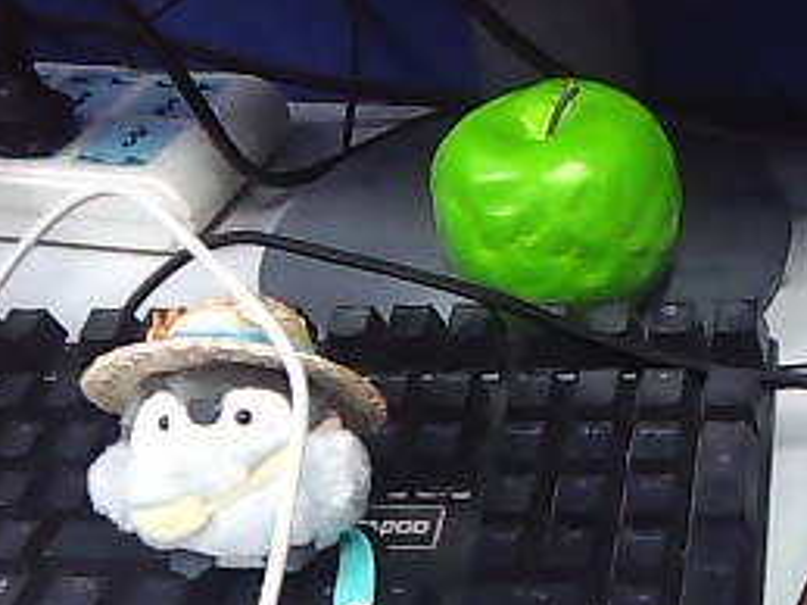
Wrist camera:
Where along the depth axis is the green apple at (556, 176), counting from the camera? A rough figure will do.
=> 43 cm
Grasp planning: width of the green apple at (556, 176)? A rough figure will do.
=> 8 cm
